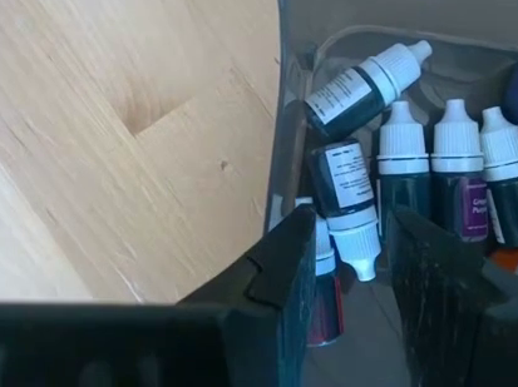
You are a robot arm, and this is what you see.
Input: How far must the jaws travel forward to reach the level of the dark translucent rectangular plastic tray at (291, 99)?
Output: 5.6 centimeters
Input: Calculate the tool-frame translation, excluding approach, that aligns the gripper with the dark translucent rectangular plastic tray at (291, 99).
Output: 1.9 centimeters to the left, 2.3 centimeters up
